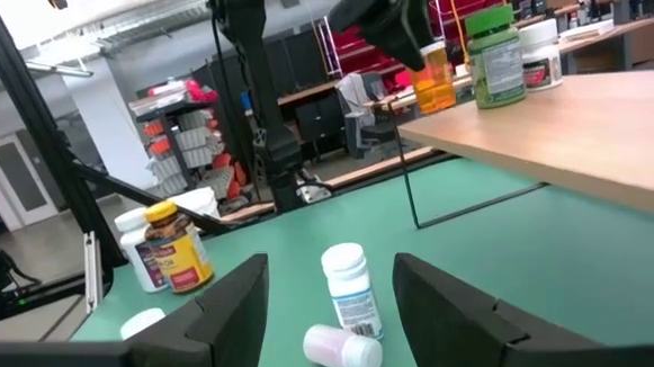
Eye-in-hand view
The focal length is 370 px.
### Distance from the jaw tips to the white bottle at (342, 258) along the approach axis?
18.8cm along the approach axis.

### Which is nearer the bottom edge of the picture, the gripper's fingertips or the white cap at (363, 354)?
The white cap at (363, 354) is nearer the bottom of the picture than the gripper's fingertips.

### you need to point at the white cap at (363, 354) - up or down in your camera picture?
Looks like down.

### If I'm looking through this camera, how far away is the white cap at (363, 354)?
Around 28.8cm.

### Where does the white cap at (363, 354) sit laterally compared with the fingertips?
That's 4.3cm right.

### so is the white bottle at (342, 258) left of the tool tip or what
nope

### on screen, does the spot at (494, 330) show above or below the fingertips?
The spot at (494, 330) appears below the fingertips in the picture.

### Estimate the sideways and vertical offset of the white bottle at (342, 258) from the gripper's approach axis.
Shift 3.1cm right and 10.1cm down.

